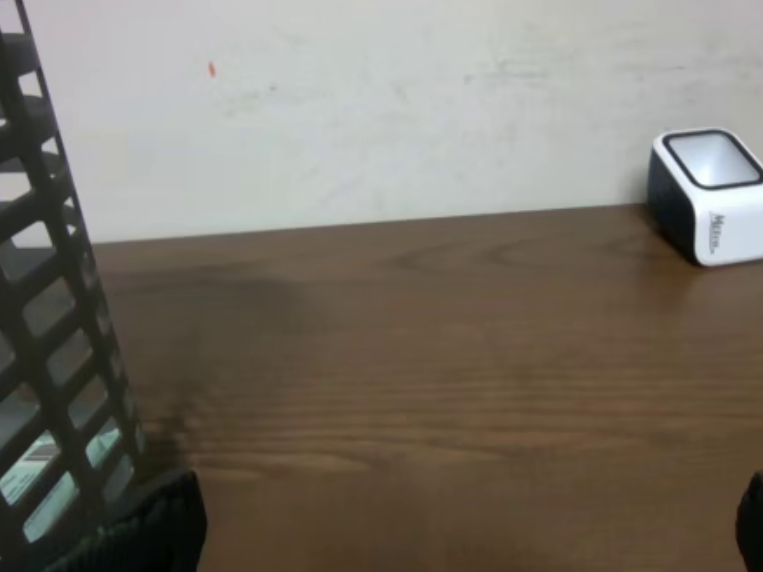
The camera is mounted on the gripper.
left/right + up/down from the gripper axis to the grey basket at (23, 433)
15.4 cm left, 5.5 cm down
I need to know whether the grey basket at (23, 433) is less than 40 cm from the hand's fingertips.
yep
